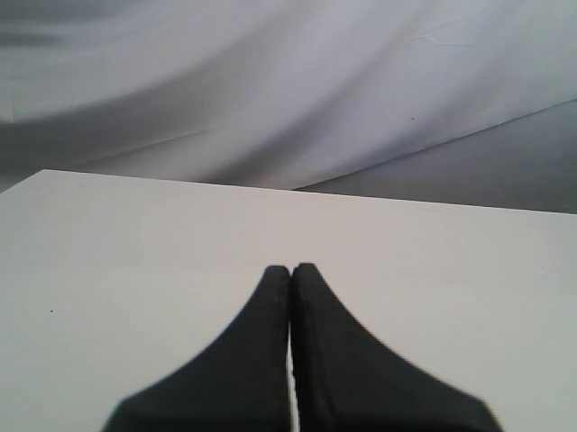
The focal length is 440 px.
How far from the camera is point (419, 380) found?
64 millimetres

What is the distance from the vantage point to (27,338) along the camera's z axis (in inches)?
15.59

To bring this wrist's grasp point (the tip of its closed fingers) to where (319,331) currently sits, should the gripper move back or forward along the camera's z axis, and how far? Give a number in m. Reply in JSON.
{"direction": "back", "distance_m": 0.038}

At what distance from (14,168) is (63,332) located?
0.774 meters

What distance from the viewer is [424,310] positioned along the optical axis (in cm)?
44.8

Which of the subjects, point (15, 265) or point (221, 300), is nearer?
point (221, 300)

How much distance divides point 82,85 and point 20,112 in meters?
0.163

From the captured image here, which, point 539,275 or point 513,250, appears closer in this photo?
point 539,275

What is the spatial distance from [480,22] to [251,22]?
0.411 m

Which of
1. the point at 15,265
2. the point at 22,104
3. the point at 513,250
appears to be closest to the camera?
the point at 15,265

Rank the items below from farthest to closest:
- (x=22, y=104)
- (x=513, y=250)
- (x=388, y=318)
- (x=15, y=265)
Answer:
1. (x=22, y=104)
2. (x=513, y=250)
3. (x=15, y=265)
4. (x=388, y=318)

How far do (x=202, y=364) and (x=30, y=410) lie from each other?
1.117 ft

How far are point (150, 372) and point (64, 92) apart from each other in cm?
75.7

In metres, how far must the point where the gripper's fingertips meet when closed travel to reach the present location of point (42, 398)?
0.312

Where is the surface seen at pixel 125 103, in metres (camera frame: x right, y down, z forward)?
(-0.333, -0.192, 0.923)

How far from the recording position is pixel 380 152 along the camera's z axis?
0.907 metres

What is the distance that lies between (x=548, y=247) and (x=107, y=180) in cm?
65.2

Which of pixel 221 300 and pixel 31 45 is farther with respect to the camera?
pixel 31 45

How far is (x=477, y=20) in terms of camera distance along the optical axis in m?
0.790

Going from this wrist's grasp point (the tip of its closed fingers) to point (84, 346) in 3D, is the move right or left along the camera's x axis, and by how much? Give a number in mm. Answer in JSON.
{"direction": "left", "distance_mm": 178}

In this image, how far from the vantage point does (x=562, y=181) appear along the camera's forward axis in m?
0.890

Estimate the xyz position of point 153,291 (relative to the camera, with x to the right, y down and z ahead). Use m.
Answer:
(-0.139, 0.099, 0.465)

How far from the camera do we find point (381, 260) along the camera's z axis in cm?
53.1

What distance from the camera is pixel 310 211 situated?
0.648 metres

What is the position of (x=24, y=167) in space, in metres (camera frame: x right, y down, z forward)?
(-0.597, -0.064, 1.021)

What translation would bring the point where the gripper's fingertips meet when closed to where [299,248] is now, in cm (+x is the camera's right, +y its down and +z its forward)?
(1.4, 3.4, 43.2)

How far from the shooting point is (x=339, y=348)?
0.246 ft
